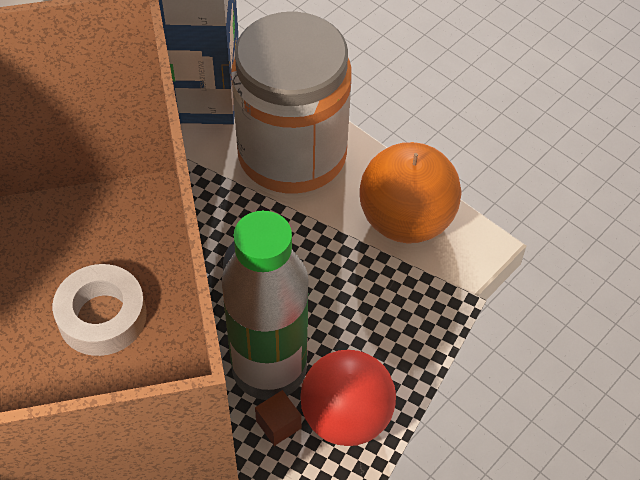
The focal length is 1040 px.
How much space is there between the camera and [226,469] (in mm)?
554

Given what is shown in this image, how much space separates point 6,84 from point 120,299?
154 millimetres

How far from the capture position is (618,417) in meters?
1.62

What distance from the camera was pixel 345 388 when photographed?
595 millimetres

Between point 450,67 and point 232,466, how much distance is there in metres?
1.57

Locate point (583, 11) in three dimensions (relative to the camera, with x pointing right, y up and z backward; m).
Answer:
(0.533, 0.462, -2.112)

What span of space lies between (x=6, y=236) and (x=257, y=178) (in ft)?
0.58

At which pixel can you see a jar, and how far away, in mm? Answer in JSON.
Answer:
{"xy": [291, 101], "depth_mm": 658}

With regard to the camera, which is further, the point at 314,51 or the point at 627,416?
the point at 627,416

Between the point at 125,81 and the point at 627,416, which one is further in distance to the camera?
the point at 627,416

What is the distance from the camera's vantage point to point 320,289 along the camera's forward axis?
0.70 meters

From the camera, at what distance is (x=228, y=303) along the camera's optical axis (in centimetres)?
57.2

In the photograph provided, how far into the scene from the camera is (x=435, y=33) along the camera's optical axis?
207.1cm

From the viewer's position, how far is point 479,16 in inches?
82.65

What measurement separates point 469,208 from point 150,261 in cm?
22.5

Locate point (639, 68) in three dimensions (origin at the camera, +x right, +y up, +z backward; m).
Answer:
(0.621, 0.333, -2.028)

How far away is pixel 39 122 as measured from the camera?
26.63 inches

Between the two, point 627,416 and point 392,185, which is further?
point 627,416
